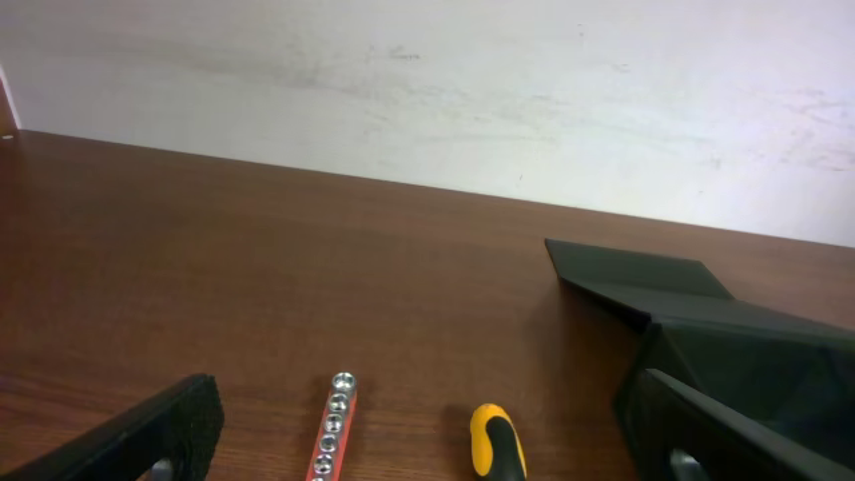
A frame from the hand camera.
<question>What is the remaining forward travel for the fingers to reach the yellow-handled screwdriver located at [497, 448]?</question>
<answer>96 millimeters from the fingertips.</answer>
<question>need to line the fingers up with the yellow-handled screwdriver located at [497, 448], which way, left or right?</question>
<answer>That's right.</answer>
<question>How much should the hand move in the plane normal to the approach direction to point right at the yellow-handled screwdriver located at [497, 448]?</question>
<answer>Move 39 millimeters right and 139 millimeters down.</answer>
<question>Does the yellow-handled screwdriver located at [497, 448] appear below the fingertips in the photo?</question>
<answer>Yes.</answer>
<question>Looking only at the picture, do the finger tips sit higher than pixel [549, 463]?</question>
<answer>Yes.</answer>
